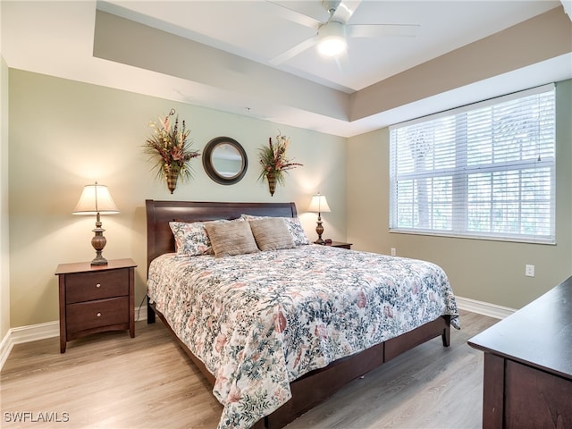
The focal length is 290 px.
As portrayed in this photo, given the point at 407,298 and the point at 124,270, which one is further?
the point at 124,270

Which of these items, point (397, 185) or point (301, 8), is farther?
point (397, 185)

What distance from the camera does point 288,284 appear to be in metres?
1.82

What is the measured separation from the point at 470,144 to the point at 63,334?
179 inches

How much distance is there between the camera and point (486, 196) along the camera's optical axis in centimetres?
337

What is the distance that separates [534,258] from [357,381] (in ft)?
7.75

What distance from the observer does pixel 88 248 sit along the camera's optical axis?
2.94 metres

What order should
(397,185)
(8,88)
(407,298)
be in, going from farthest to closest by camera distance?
(397,185) → (8,88) → (407,298)

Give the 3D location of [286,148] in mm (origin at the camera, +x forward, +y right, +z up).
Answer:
(4277, 7, 957)

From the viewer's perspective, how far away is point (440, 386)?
1.98 m

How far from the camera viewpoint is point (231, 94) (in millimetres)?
3150

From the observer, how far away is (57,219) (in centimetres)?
279

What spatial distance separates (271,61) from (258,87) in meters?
0.90

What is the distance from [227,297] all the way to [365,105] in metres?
3.30

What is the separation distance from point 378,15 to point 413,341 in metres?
2.62

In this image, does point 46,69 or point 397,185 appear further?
point 397,185

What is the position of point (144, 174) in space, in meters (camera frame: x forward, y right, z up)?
(3.22, -1.55, 0.44)

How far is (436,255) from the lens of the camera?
3846 mm

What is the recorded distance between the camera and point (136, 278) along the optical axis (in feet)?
10.4

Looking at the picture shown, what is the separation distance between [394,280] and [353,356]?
0.60 metres

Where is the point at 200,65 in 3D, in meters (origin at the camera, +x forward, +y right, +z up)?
(2.89, -0.84, 1.47)

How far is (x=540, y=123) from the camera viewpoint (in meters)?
2.97

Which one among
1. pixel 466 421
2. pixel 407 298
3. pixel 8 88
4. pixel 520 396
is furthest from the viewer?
pixel 8 88
